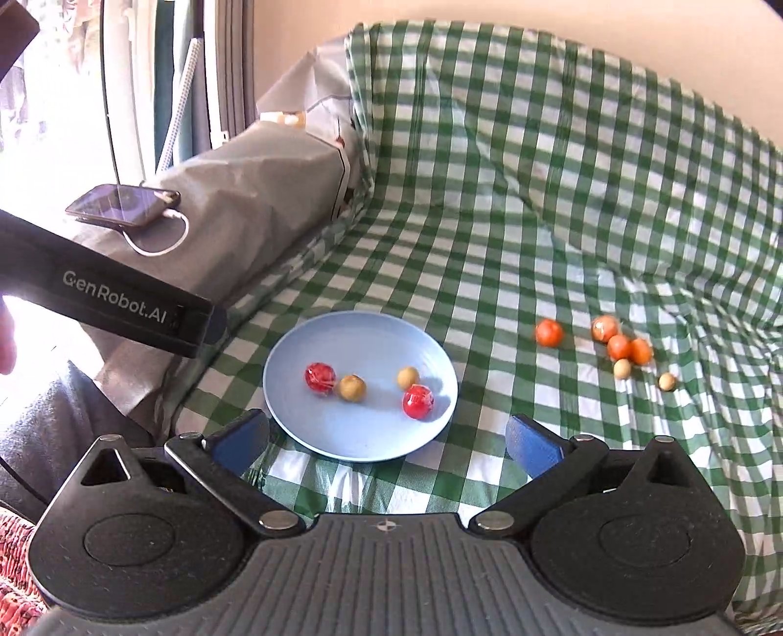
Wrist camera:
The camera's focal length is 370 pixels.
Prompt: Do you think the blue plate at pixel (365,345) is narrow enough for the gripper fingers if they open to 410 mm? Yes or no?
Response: yes

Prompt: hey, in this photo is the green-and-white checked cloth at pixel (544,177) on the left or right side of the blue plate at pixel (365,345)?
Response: right

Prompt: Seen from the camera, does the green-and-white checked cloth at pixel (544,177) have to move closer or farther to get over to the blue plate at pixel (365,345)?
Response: closer

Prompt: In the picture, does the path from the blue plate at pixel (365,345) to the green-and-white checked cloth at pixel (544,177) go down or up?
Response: up

